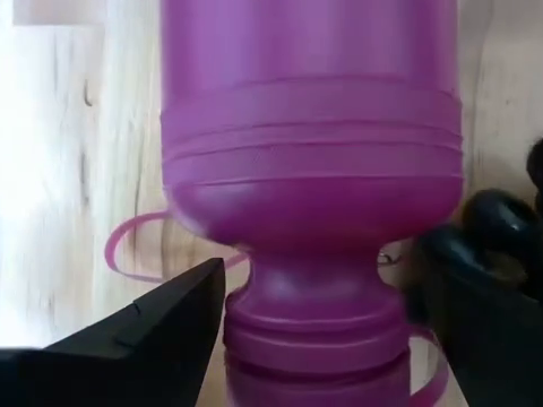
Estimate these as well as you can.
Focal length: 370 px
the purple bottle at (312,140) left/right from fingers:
0.6 centimeters to the left.
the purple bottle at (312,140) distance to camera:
7.2 centimeters.
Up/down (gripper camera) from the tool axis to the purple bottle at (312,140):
Up.
